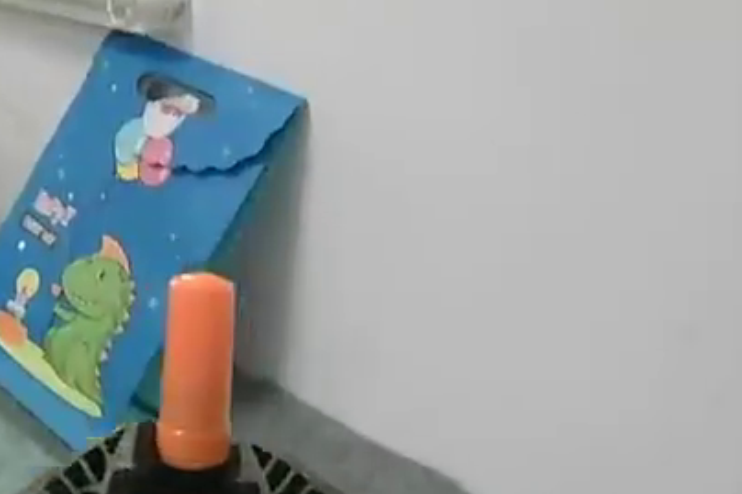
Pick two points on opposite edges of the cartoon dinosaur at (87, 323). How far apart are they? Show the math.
Real size ~ 10.2 cm
Endpoints: (69, 384), (112, 240)
Size in the image = sqrt((112 - 69)**2 + (384 - 240)**2) = 150 px
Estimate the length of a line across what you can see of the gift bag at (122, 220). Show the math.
Real size ~ 26.2 cm
Endpoints: (20, 400), (211, 65)
Size in the image = sqrt((211 - 20)**2 + (400 - 65)**2) = 386 px
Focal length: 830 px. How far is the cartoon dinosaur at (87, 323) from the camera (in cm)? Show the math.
Depth = focal length * real size / size in the image = 830 * 10.2 / 150 = 56.4 cm
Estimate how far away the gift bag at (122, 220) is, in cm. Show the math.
Depth = focal length * real size / size in the image = 830 * 26.2 / 386 = 56.3 cm
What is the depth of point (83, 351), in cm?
55.5
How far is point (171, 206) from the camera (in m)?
0.547
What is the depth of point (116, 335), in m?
0.545
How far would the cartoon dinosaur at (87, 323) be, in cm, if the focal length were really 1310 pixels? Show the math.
Depth = focal length * real size / size in the image = 1310 * 10.2 / 150 = 89.1 cm
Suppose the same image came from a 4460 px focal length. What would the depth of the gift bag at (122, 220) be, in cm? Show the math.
Depth = focal length * real size / size in the image = 4460 * 26.2 / 386 = 302.7 cm
